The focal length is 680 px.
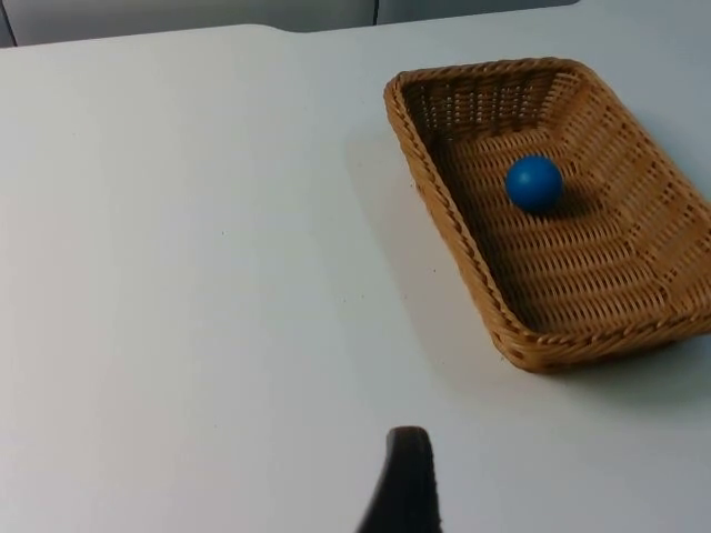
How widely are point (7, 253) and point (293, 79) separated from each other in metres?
0.317

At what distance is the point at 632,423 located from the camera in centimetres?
44.9

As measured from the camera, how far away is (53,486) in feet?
1.299

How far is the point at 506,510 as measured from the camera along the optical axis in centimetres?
40.6

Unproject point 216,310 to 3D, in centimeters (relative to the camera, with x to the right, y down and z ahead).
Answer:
(-10.2, 2.2, 48.7)

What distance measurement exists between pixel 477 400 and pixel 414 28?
0.475 metres

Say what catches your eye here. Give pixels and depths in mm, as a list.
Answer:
- basket (444,222): 479 mm
- ball (536,184): 532 mm

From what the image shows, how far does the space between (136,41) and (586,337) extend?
0.547m

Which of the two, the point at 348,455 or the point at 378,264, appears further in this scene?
the point at 378,264

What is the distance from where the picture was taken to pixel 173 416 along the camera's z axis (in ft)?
1.410

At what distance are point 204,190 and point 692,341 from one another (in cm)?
39.4

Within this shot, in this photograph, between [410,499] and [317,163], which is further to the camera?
[317,163]

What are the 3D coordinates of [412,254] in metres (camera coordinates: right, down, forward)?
(0.042, -0.019, 0.535)

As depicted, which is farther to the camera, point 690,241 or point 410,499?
point 690,241

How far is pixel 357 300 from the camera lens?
0.501 m

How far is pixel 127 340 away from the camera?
46.5 centimetres

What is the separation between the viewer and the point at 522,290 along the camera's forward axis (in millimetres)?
505

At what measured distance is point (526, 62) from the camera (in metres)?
0.602
